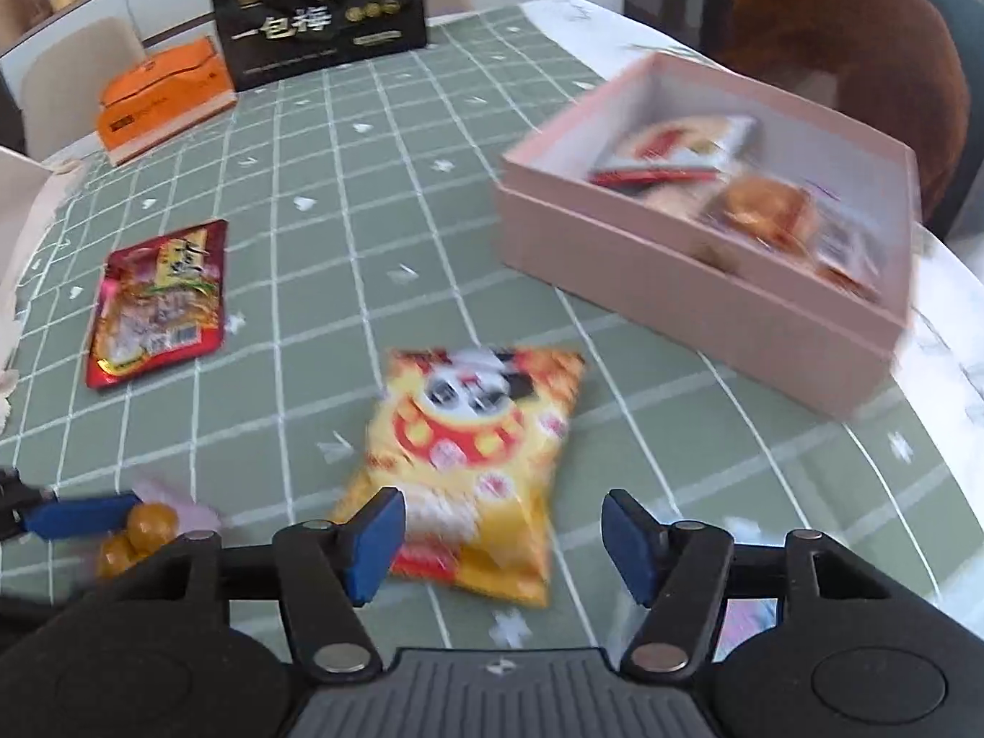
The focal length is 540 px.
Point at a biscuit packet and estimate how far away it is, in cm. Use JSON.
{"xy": [467, 431], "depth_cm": 19.4}
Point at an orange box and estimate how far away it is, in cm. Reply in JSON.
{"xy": [183, 86], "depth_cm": 42.2}
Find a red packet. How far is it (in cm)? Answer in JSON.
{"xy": [159, 294], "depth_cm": 28.0}
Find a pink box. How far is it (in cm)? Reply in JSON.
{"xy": [736, 301], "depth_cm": 21.2}
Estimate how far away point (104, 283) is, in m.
0.29
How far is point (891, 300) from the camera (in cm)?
21.1
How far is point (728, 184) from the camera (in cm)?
28.0
